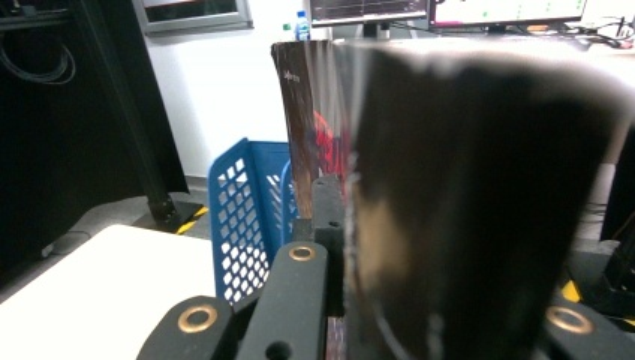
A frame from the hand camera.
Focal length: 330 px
<question>Could you estimate how far the file rack located at column 247, row 218 is from the camera?
a: 0.2 m b: 0.4 m c: 0.1 m d: 0.3 m</question>
<answer>b</answer>
<question>The file rack located at column 247, row 218 to point column 119, row 17, how far?
a: 2.0 m b: 1.4 m</question>
<answer>b</answer>
<question>Q: distance between point column 165, row 206 and point column 613, row 189?
a: 2.0 m b: 1.1 m</question>
<answer>a</answer>
<question>Give the depth of point column 160, row 147 relative to the camera.
a: 1.6 m b: 2.6 m</question>
<answer>a</answer>
<question>distance from camera to point column 178, row 233?
a: 1.8 m b: 10.0 m c: 5.6 m d: 3.1 m</question>
<answer>a</answer>
<question>Point column 165, row 206 nearer to the lens than point column 613, row 189?
a: No b: Yes</question>
<answer>a</answer>
<question>Need depth of point column 119, row 17 from the camera.
a: 0.2 m b: 0.7 m c: 0.4 m d: 1.3 m</question>
<answer>d</answer>
<question>Next, the distance between point column 178, row 233 and point column 237, row 17.
a: 2.3 m b: 1.1 m</question>
<answer>b</answer>
